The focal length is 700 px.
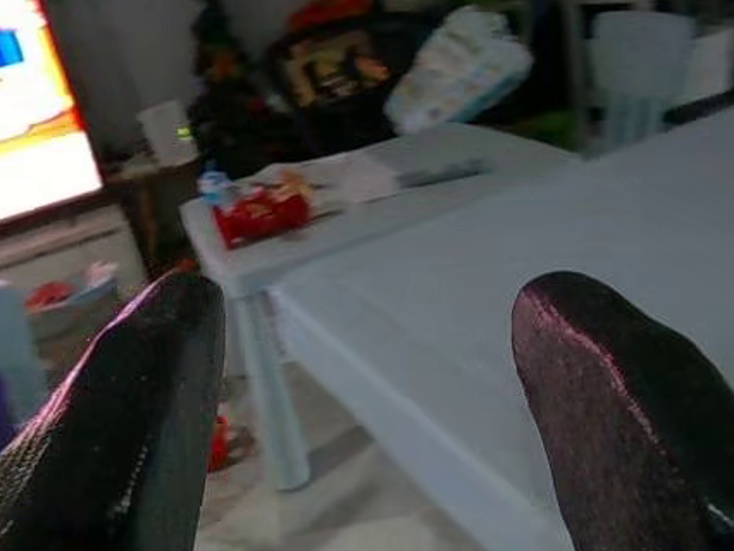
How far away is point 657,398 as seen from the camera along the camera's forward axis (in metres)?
0.071

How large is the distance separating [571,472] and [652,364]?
0.064 feet

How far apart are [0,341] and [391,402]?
2.403ft

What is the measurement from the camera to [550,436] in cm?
9.6

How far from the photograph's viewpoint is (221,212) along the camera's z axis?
1.198 m

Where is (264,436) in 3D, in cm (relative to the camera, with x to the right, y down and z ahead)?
(-18.4, 28.3, 123.8)

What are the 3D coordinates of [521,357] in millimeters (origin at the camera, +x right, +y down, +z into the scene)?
(23, 12, 107)

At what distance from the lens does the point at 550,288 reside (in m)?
0.097

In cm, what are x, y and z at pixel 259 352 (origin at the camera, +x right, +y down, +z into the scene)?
(-18.2, 12.6, 116.4)

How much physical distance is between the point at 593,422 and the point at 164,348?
0.155 ft

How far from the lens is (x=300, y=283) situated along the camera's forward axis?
1.336 feet

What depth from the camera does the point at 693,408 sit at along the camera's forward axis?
6.9 cm

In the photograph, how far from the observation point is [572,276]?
101 mm

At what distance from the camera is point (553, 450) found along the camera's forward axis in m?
0.094

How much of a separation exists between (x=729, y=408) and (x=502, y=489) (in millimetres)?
177

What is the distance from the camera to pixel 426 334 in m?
0.333
